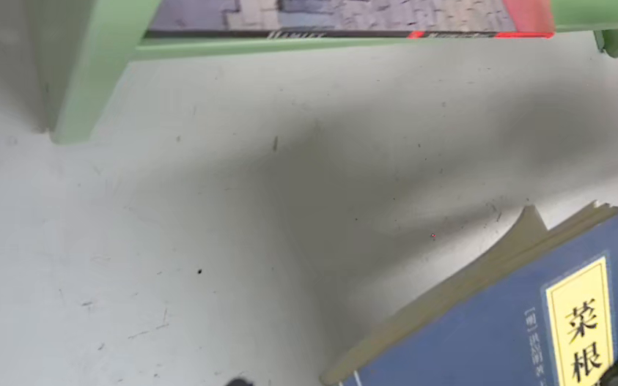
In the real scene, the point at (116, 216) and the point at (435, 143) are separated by 20.3 centimeters, point to point.
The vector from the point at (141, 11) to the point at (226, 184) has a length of 17.0 centimeters.
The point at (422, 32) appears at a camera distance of 19.2 centimeters.
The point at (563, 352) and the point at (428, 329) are 7.1 centimeters apart.
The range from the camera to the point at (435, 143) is 35.5 centimeters.
